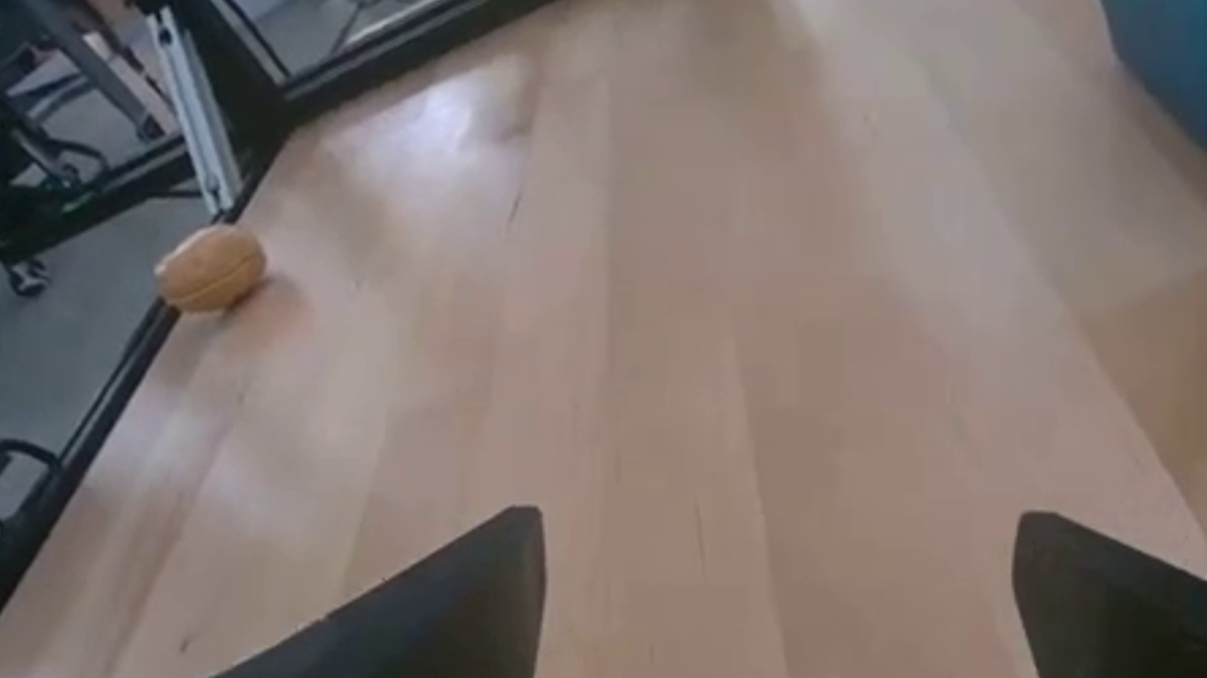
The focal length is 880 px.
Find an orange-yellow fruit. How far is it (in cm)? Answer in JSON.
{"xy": [212, 269], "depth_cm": 46.7}
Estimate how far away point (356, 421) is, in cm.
35.3
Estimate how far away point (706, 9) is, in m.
0.51
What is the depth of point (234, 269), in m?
0.47
